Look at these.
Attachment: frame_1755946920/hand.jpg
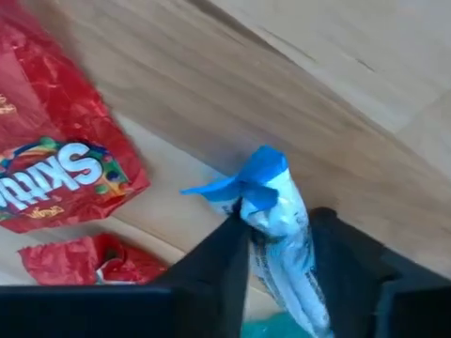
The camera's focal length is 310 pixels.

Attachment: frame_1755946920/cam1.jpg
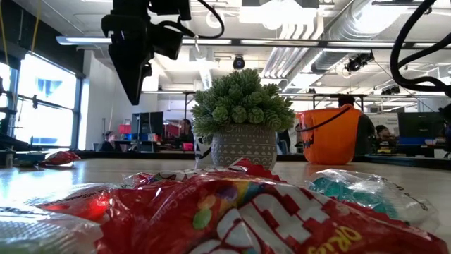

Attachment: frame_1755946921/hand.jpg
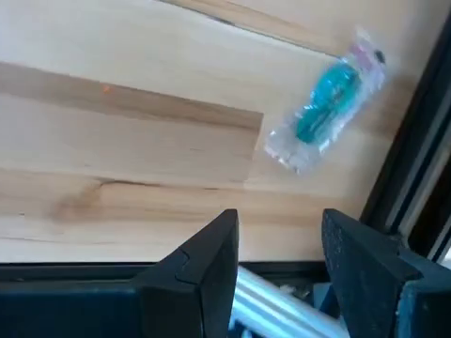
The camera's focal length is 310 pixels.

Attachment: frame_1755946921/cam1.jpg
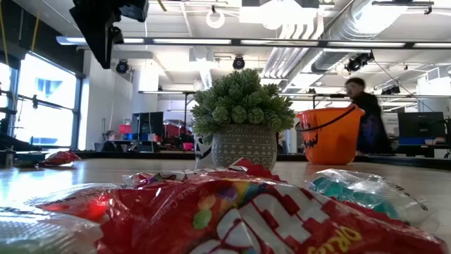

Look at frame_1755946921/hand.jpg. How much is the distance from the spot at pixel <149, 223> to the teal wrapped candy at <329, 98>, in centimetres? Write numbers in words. twelve centimetres
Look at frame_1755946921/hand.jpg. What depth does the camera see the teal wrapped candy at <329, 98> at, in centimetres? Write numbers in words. fifteen centimetres
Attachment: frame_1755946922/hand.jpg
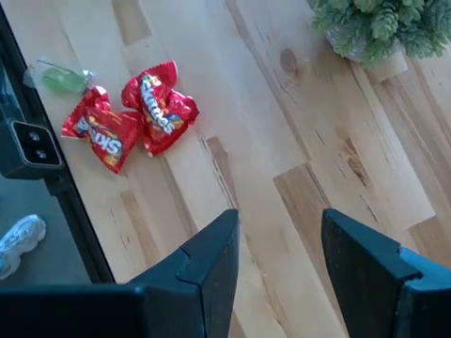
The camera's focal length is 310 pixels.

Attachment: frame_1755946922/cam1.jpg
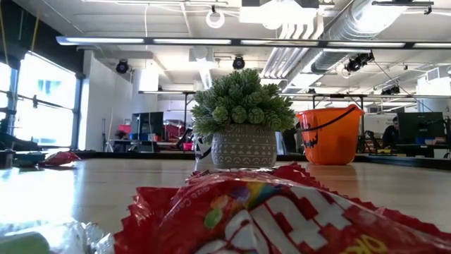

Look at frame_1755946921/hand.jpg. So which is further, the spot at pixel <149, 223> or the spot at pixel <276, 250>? the spot at pixel <276, 250>
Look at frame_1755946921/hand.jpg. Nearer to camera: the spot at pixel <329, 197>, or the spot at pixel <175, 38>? the spot at pixel <175, 38>
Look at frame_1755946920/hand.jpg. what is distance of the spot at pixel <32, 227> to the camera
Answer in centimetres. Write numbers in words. eleven centimetres
